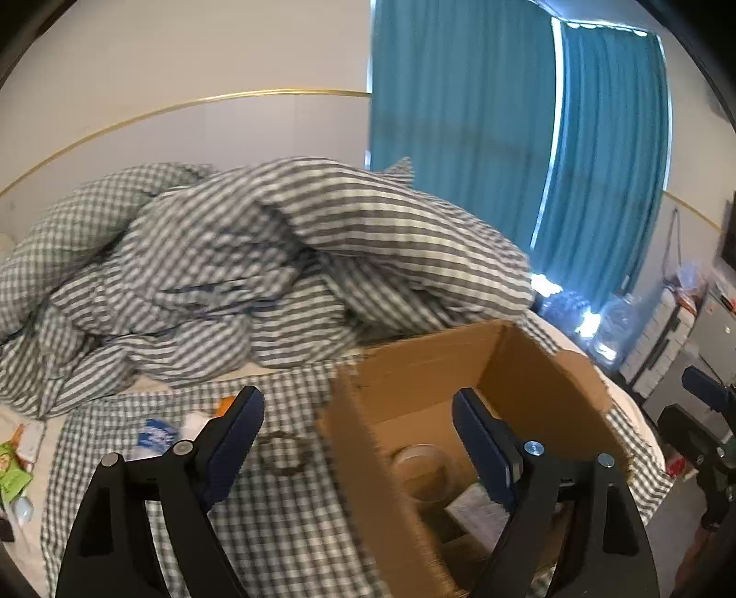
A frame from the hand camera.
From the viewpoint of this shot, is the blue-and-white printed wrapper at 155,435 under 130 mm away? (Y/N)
N.
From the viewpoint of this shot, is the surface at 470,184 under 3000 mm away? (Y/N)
Y.
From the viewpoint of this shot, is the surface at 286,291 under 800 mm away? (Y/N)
Y.
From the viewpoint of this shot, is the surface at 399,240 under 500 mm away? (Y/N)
Y.
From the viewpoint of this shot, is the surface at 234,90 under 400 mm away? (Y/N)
N.
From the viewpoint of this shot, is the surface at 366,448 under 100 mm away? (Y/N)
N.
